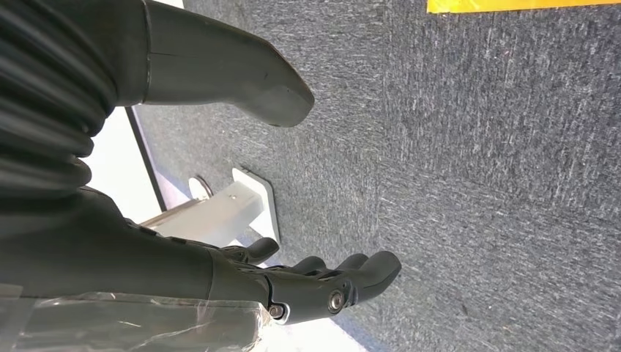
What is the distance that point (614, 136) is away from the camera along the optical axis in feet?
1.51

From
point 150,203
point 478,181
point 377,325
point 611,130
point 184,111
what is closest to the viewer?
point 611,130

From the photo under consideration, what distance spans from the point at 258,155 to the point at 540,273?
98.5 cm

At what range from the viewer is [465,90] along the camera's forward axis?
59.1cm

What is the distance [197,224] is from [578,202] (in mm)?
1132

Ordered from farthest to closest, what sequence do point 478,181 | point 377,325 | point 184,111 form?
1. point 184,111
2. point 377,325
3. point 478,181

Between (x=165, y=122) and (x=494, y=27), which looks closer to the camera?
(x=494, y=27)

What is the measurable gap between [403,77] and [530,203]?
351 mm

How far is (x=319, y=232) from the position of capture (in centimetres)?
116.4

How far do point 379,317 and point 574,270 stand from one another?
0.65 meters

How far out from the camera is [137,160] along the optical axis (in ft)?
8.62

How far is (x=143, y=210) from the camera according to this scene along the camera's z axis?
2.84m

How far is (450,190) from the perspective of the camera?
0.70m

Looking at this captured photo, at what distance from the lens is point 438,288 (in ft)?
2.76

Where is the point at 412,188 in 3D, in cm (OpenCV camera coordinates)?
(25.3, 1.9, 77.2)

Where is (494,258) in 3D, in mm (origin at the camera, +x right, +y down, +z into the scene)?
(404, 171, 682)

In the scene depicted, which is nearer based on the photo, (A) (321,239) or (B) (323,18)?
(B) (323,18)

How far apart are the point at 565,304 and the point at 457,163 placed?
339 mm

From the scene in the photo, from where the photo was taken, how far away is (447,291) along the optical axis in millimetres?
817

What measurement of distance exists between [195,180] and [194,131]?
0.35 meters

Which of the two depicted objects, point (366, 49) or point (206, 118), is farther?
point (206, 118)

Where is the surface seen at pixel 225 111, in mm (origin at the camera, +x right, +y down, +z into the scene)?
(-364, -295, 1362)

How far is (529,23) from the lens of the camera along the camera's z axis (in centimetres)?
48.4
